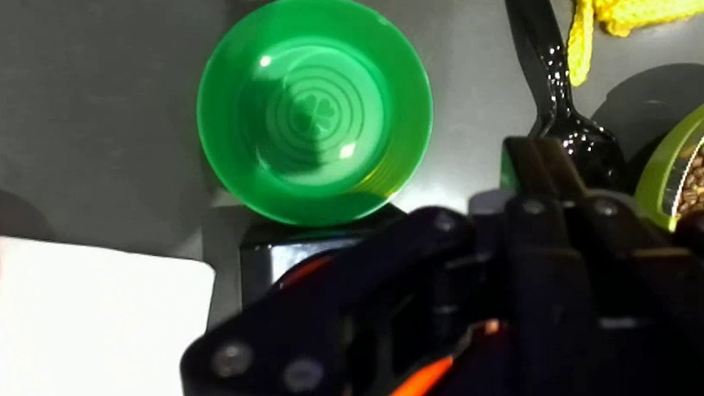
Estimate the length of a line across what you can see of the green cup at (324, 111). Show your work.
Actual size ≈ 12.0 cm
Edges: (196, 111), (432, 111)
Apparent size = 432 - 196 = 236 px
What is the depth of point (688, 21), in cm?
43.2
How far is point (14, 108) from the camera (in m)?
0.338
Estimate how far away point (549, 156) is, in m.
0.154
